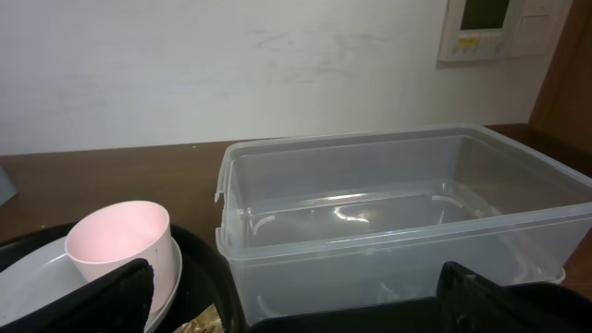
Input: Suppose the pink cup gets flicked horizontally so it leaves the picture as soon as possible. Does it go left or right?
Output: Left
Input: Counting everything to the gripper's left as seen by the camera, is the pink cup one of the things counted?
Output: Yes
